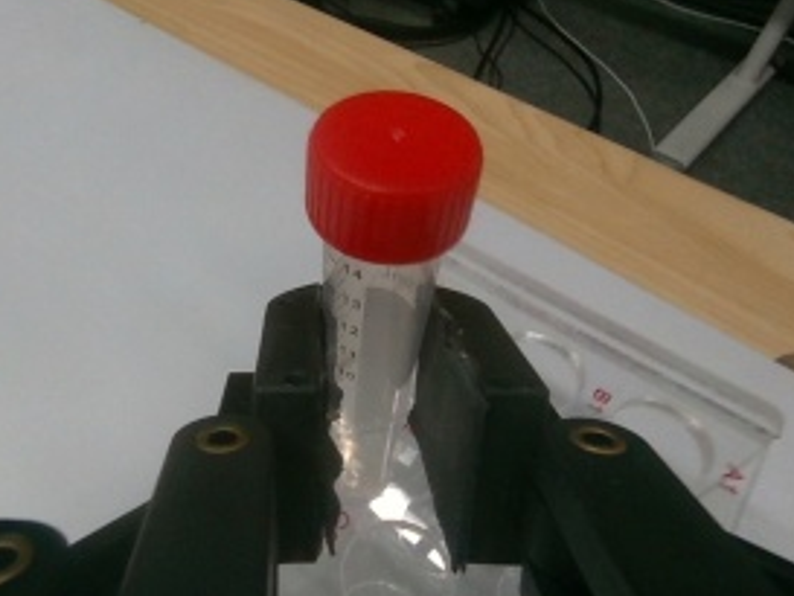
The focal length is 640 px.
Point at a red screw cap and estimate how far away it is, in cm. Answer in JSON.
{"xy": [394, 149], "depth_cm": 6.1}
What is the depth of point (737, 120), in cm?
127.8
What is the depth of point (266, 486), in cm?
6.2
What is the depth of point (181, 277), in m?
0.228
